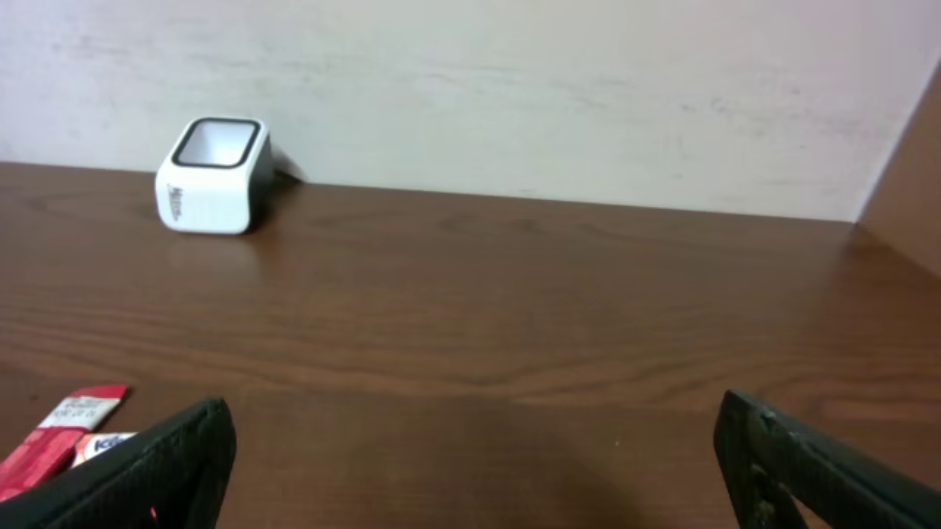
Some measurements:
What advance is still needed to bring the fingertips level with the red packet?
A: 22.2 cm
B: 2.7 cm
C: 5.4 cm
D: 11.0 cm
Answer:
D
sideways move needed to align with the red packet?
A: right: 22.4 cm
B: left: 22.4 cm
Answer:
B
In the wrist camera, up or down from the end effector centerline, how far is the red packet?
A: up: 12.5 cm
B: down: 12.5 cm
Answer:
B
